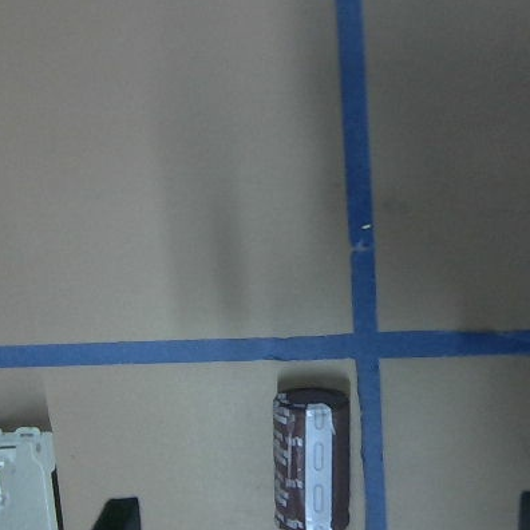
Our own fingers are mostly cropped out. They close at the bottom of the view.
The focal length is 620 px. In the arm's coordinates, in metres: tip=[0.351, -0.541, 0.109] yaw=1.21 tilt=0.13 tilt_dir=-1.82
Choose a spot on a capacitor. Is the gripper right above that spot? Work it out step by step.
Capacitor: at (309, 415)
Going straight down, the gripper lands at: (336, 408)
Error right in the image ~ -0.010 m
Error up in the image ~ -0.002 m
Image right, in the arm's axes = (cos(yaw), sin(yaw)) = (cos(1.21), sin(1.21)) = (0.353, 0.936)
Image up, in the arm's axes = (-sin(yaw), cos(yaw)) = (-0.936, 0.353)
Move = error right * image right + error up * image up = -0.010 * (0.353, 0.936) + (-0.002) * (-0.936, 0.353) = (-0.002, -0.010) m
Goal = tip + move = (0.351, -0.541) + (-0.002, -0.010) = (0.349, -0.551) m
Length of the move = sqrt((-0.002)**2 + (-0.010)**2) = 0.010 m
Lined up (within 0.02 m)? 0.010 < 0.02, so yes
